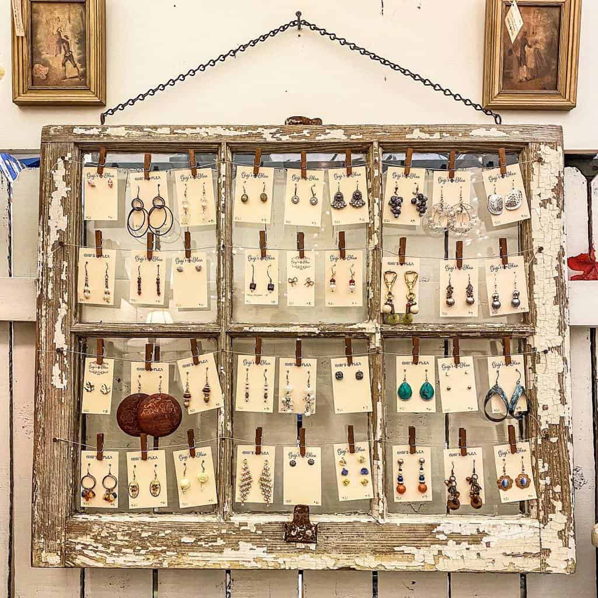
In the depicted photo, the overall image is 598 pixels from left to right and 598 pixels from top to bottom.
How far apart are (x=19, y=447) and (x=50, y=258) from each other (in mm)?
482

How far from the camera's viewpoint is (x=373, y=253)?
4.26 feet

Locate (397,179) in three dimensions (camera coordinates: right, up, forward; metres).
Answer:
(0.22, 0.27, 1.32)

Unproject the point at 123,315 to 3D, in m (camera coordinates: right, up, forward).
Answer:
(-0.39, -0.04, 1.33)

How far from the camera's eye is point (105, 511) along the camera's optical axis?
1.32 meters

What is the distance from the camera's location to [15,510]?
143 centimetres

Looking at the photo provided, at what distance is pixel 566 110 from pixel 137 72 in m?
1.05

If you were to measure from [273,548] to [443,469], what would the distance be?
16.0 inches

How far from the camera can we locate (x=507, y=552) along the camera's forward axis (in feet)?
4.13

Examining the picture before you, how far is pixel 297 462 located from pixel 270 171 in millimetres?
644

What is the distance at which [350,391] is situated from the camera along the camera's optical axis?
1.29 metres

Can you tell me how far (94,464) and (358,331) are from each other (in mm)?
650

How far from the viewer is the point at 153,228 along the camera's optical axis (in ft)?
4.36

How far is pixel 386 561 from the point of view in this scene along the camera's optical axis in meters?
1.26

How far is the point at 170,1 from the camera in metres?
1.45

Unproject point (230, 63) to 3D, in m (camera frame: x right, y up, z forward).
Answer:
(-0.17, 0.57, 1.45)

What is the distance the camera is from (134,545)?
4.18 ft

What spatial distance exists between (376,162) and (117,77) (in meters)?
0.67
